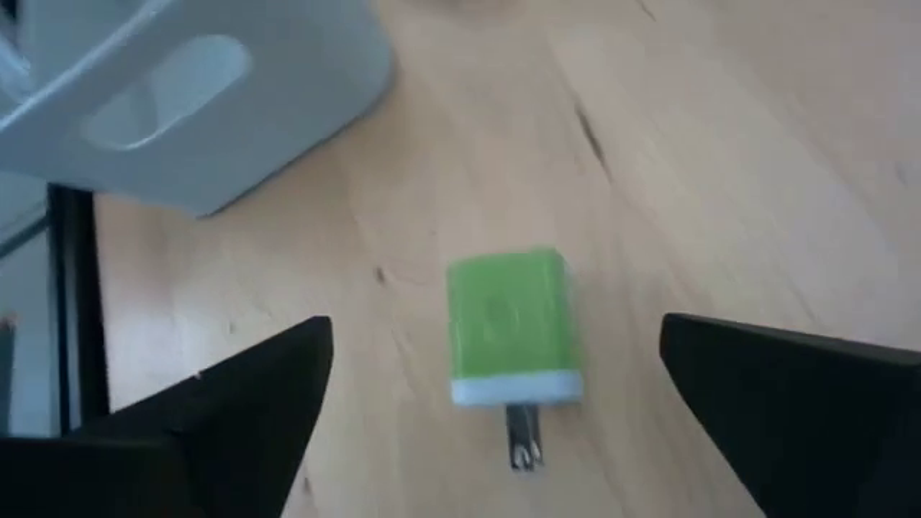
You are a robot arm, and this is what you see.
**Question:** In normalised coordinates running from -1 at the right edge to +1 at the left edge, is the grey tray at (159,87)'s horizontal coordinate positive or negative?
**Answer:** positive

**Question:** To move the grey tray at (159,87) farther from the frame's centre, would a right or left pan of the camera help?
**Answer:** right

